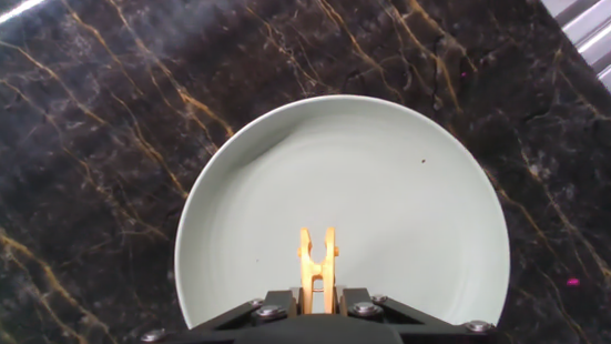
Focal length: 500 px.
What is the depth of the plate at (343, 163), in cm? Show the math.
True size ≈ 18.6 cm
Opposite edges: (183, 212), (500, 208)
Apparent size = √((500 - 183)² + (212 - 208)²) = 317 px
Depth = focal length × true size / apparent size = 500 × 18.6 / 317 = 29.3 cm
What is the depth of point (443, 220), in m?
0.320
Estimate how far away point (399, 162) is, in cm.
31.8
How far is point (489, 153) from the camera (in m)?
0.325
